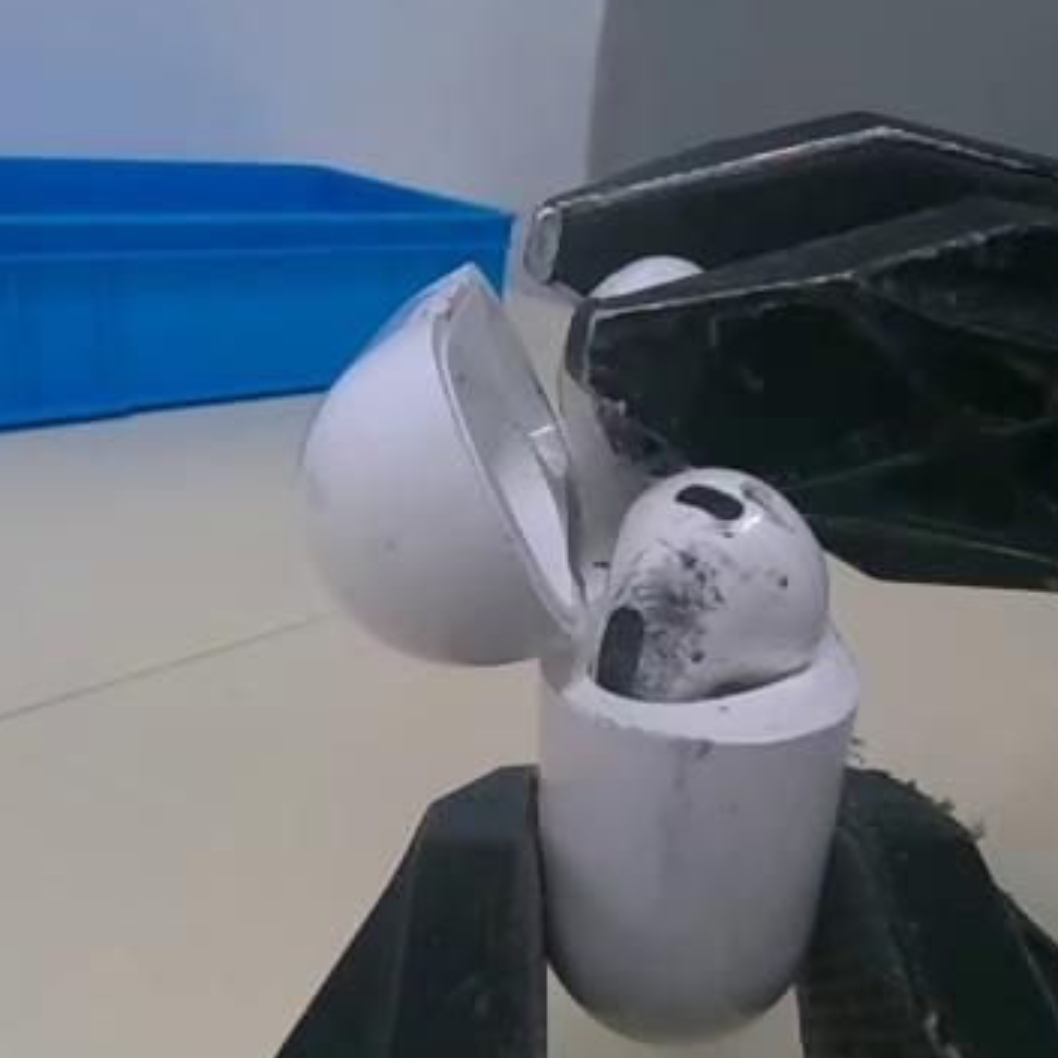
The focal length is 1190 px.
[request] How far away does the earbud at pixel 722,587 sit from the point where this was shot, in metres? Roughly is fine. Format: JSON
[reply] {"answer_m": 0.07}
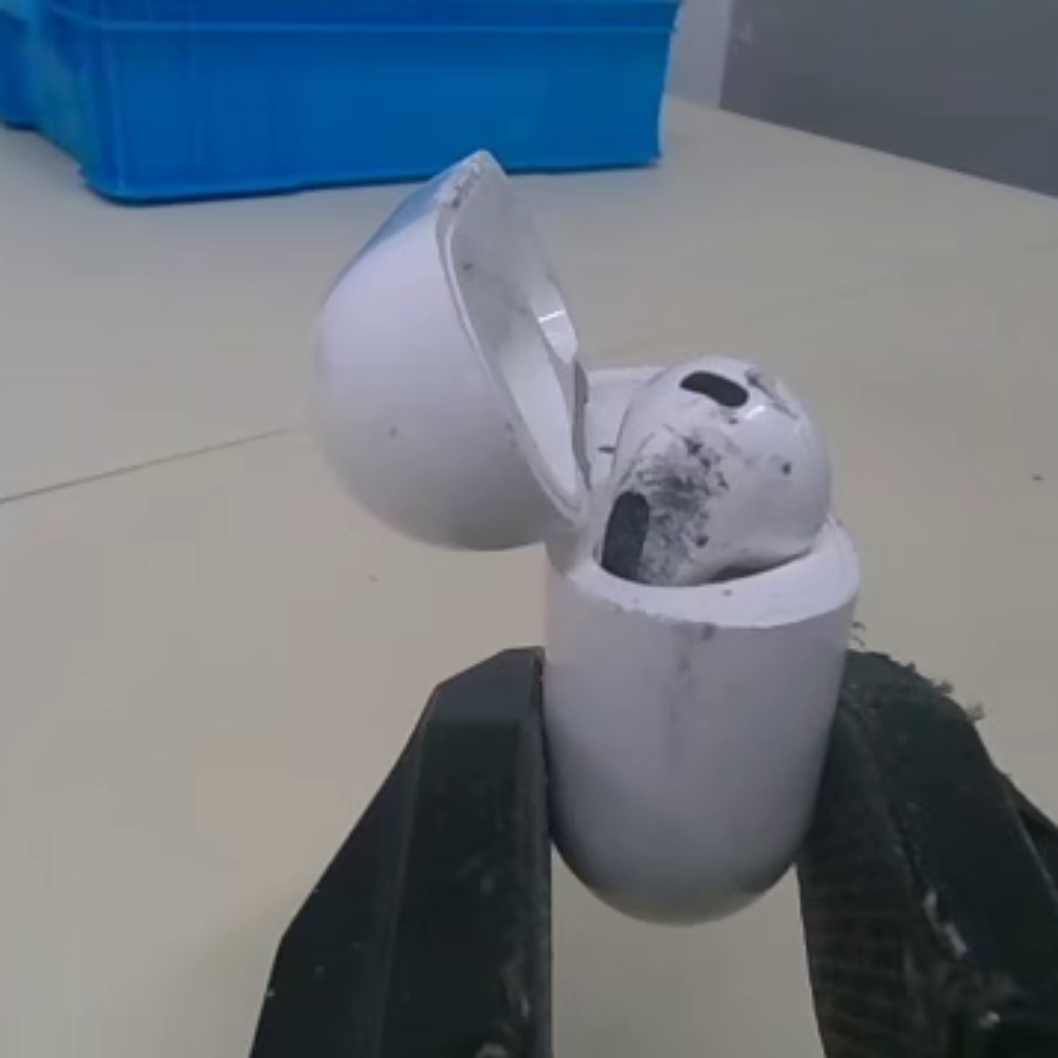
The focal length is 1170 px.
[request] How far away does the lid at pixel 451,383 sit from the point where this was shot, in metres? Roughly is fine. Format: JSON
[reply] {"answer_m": 0.07}
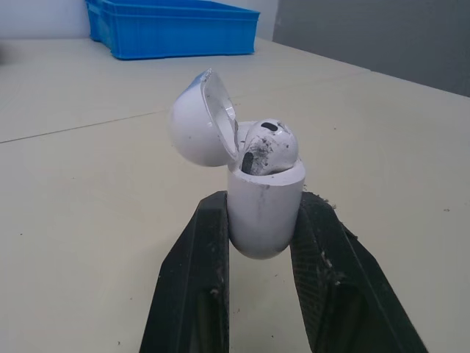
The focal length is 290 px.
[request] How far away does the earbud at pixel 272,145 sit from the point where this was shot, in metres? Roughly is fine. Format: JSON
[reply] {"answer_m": 0.07}
